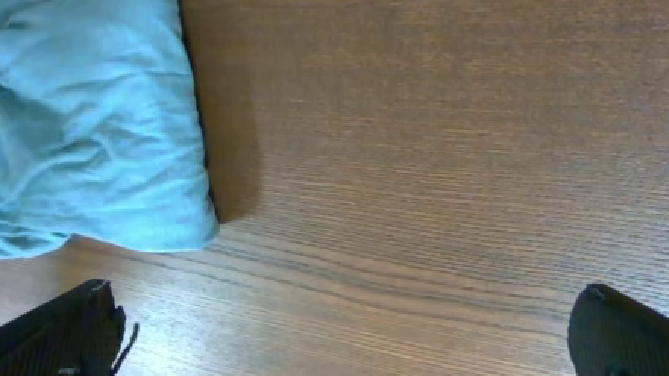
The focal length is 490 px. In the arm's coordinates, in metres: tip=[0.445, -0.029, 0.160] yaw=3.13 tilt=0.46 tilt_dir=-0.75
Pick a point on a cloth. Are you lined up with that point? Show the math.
Cloth: at (78, 143)
Where the gripper would land: (458, 158)
Error right in the picture: about -0.216 m
Error up in the picture: about -0.001 m
Picture right, in the arm's axes = (cos(yaw), sin(yaw)) = (cos(3.13), sin(3.13)) = (-1.000, 0.012)
Picture up, in the arm's axes = (-sin(yaw), cos(yaw)) = (-0.012, -1.000)
Move = error right * picture right + error up * picture up = -0.216 * (-1.000, 0.012) + (-0.001) * (-0.012, -1.000) = (0.216, -0.002) m
Target = tip + move = (0.445, -0.029) + (0.216, -0.002) = (0.661, -0.031) m
Distance to move = sqrt(0.216^2 + (-0.002)^2) = 0.216 m
Lined up (within 0.02 m)? 0.216 >= 0.02, so no
